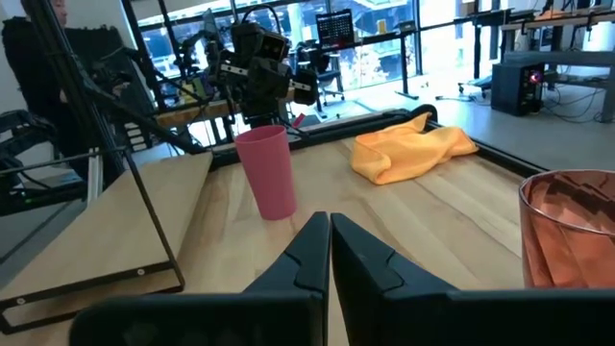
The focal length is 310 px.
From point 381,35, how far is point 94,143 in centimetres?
455.0

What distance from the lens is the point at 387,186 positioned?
0.517 metres

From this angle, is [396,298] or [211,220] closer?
[396,298]

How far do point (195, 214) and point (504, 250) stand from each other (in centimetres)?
45.9

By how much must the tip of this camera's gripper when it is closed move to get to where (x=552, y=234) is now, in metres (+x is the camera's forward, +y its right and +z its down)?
(0.097, 0.154, 0.022)

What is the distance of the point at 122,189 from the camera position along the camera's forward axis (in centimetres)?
59.3

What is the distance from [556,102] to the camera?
11.747 ft

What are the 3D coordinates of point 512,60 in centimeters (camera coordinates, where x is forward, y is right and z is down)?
(357.6, 240.3, -130.4)

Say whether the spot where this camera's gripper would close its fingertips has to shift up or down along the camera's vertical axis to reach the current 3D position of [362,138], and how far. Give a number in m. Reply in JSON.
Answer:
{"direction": "up", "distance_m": 0.086}

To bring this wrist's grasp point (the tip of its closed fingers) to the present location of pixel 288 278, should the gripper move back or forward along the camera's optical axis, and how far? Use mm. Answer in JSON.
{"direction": "back", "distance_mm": 47}

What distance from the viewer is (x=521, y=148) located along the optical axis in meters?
2.724

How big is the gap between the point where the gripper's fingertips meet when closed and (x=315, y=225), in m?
0.018

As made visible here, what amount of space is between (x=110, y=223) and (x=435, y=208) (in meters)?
0.475

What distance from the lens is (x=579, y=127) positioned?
9.586ft

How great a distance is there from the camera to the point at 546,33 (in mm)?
3554

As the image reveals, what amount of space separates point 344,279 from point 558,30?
4556 millimetres

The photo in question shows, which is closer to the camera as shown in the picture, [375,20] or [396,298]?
[396,298]

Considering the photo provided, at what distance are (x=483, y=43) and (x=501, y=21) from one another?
58.5cm

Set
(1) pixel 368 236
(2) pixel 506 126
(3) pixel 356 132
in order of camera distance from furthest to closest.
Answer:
(2) pixel 506 126 → (3) pixel 356 132 → (1) pixel 368 236

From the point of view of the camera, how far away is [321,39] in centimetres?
410.9

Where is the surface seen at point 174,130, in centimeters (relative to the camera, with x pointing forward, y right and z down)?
(175.0, -73.6, -23.9)

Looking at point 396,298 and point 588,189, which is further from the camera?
point 588,189

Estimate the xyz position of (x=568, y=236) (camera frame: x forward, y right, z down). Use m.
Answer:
(0.197, 0.169, 0.041)

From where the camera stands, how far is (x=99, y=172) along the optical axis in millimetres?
668

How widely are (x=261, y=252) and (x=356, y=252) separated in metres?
0.354

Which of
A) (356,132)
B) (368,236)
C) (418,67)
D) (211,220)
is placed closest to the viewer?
(368,236)

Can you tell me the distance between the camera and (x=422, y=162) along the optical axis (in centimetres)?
54.5
